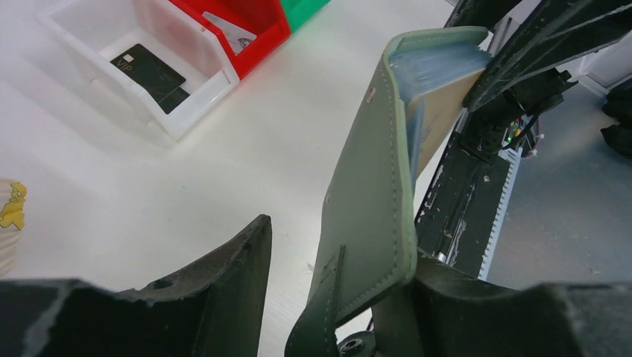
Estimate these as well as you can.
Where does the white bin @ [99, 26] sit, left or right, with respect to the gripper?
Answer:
The answer is left.
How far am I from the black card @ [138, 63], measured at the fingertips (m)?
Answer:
0.409 meters away.
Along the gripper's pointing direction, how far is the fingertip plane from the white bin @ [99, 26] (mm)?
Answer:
323 millimeters more.
